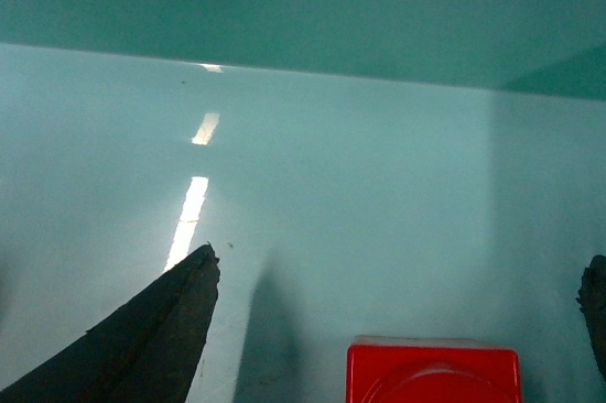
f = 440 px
Q1. The distance from the gripper fingertips to the red block is what? Roughly is fine. Don't use digits.
A1. Thirty-four millimetres

